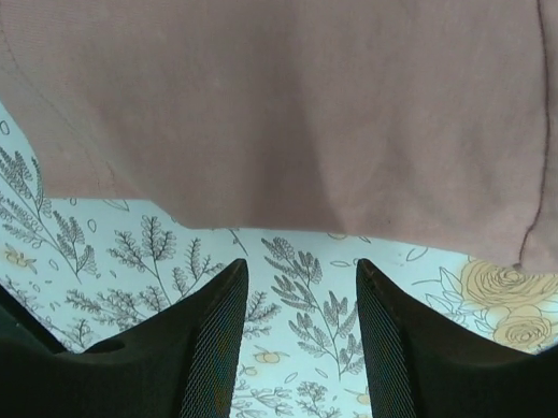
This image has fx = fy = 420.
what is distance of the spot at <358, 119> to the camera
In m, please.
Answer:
Approx. 0.134 m
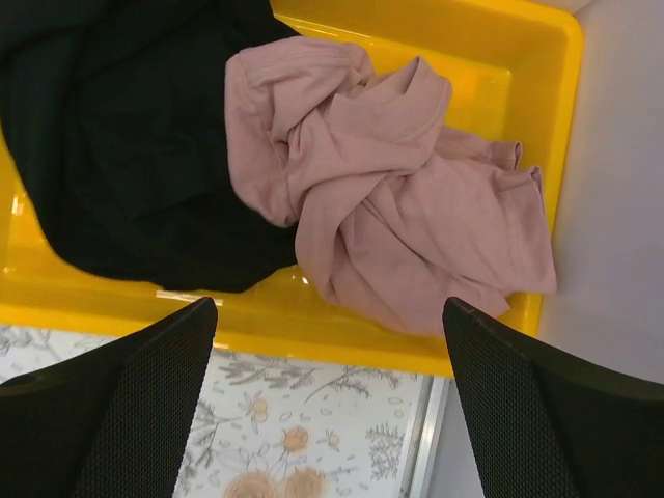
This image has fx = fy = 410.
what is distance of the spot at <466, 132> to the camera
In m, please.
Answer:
Approx. 0.312 m
